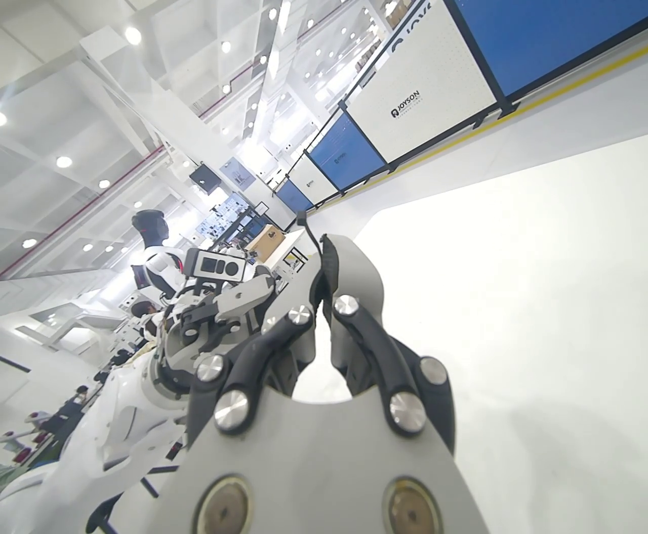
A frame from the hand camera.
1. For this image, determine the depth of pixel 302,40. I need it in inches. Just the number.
200.9
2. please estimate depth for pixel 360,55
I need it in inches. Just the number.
217.4
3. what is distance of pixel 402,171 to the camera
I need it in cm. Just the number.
275.1
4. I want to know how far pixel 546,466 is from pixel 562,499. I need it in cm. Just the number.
1.7
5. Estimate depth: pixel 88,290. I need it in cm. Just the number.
484.8
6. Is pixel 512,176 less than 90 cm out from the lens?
Yes
